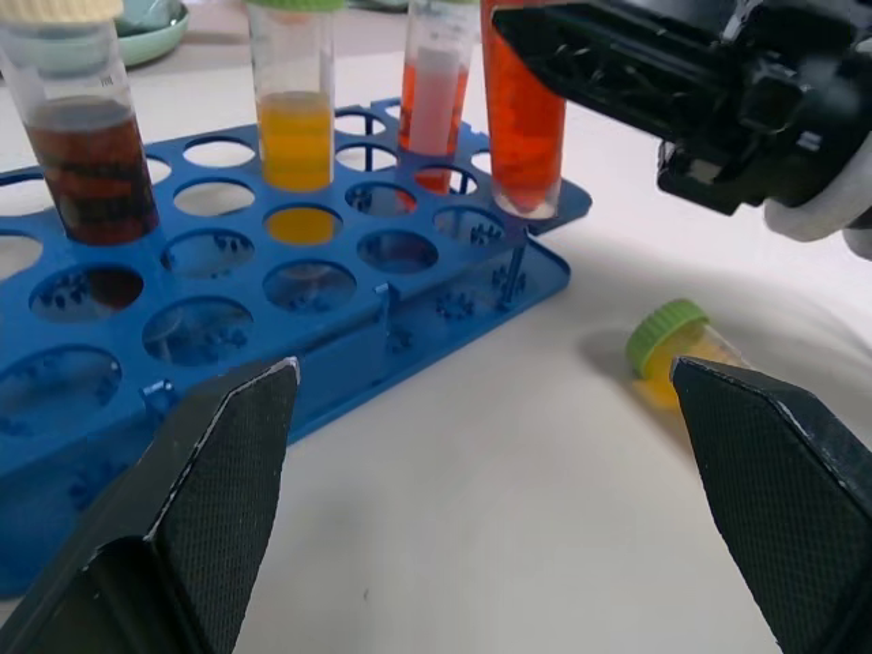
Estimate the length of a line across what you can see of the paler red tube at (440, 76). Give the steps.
True size ≈ 2.8 cm
Edge pixels: (404, 74), (468, 79)
Size in pixels = √((468 - 404)² + (79 - 74)²) = 64 px
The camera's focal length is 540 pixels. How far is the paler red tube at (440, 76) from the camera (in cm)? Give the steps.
Distance from the camera = focal length × true size / size in pixels = 540 × 2.8 / 64 = 23.6 cm
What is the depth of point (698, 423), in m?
0.093
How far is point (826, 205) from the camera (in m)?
0.163
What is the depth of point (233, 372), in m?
0.085
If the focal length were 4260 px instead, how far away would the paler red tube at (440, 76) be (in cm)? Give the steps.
Distance from the camera = focal length × true size / size in pixels = 4260 × 2.8 / 64 = 186.4 cm
